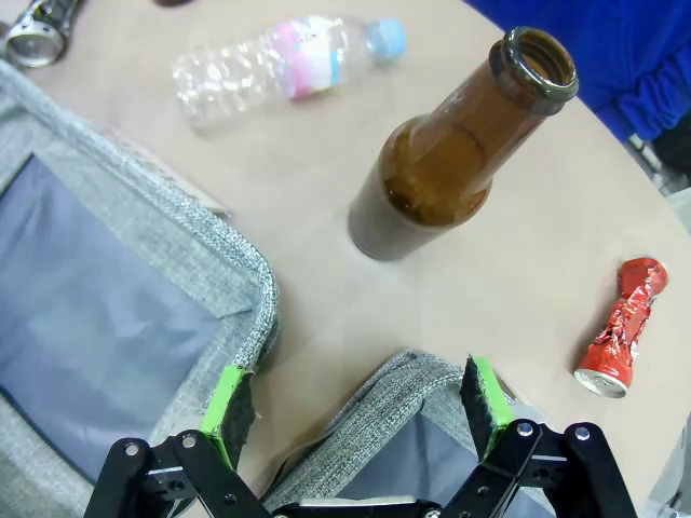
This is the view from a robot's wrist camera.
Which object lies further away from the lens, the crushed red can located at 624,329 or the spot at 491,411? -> The crushed red can located at 624,329
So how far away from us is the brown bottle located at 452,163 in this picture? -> 0.145 metres
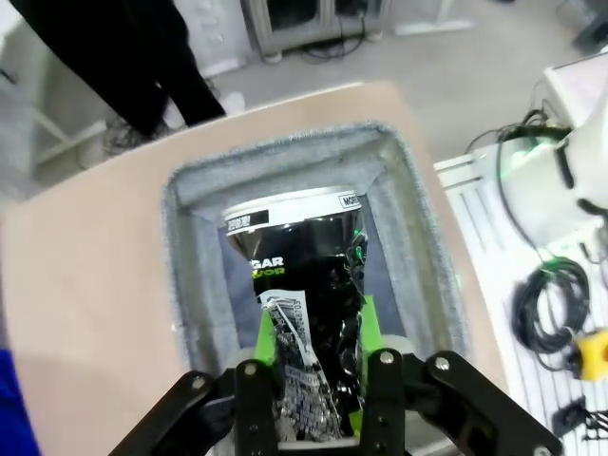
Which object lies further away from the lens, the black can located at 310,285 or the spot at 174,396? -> The black can located at 310,285
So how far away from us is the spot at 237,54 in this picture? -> 1.496 metres
